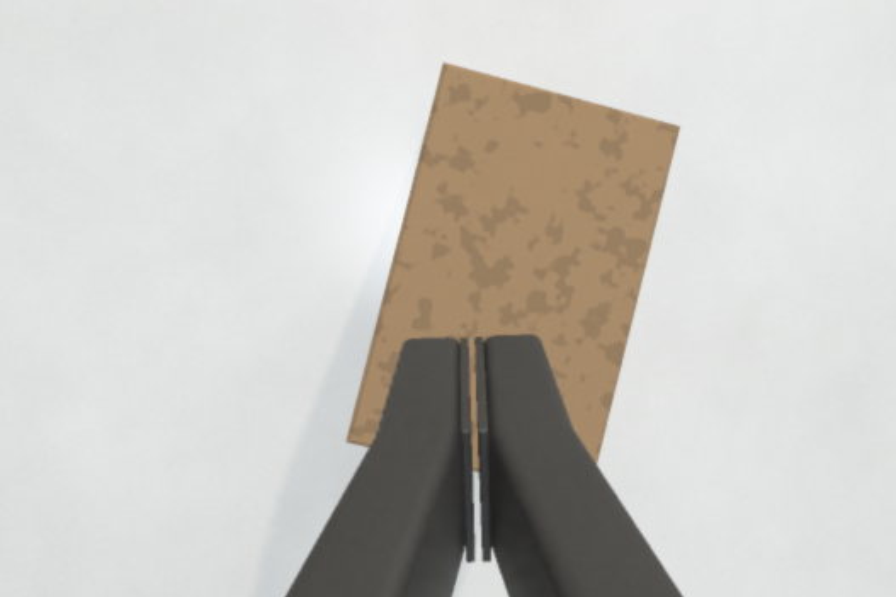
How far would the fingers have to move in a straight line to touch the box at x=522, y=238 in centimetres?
approx. 3.4 centimeters
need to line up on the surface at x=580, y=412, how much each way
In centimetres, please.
right: 1.9 centimeters; down: 1.9 centimeters
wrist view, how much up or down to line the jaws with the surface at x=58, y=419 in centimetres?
down: 5.9 centimeters
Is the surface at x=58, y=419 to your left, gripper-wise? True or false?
true
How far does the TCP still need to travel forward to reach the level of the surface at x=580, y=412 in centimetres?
approx. 2.0 centimeters
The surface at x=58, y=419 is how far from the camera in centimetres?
approx. 19.0 centimeters
